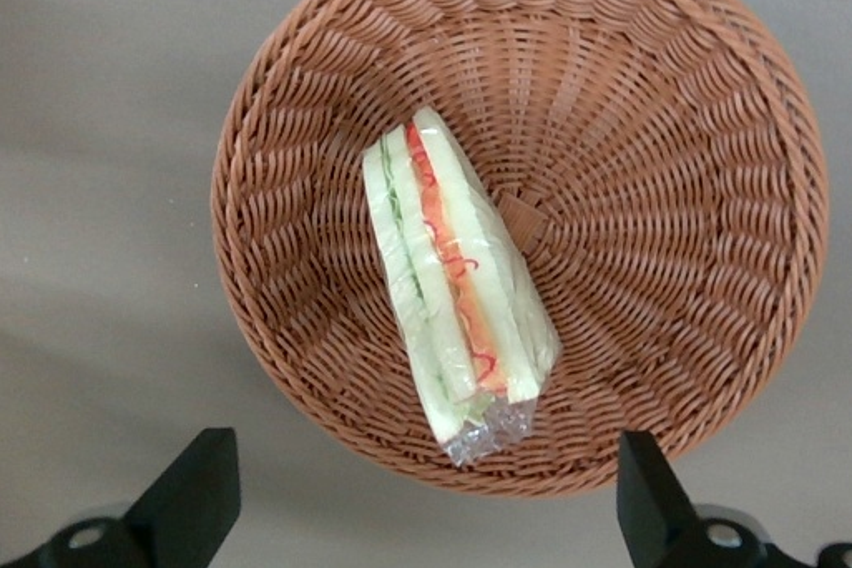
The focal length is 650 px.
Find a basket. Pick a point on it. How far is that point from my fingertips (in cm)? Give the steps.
Where the fingertips would meet: at (433, 439), depth ≈ 16.3 cm
Basket: at (678, 158), depth ≈ 33.0 cm
Ahead = object depth − fingertip depth = 33.0 − 16.3 = 16.7 cm
Right of the fingertips ≈ 11.3 cm
Down from the fingertips ≈ -9.1 cm
Distance = √(ahead² + right² + down²) = √(16.7² + 11.3² + (-9.1)²) = 22.1 cm
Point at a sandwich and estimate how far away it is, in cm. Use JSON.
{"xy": [455, 274], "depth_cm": 27.4}
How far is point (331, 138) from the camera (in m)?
0.34
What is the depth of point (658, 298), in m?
0.36
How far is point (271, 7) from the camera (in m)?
0.33
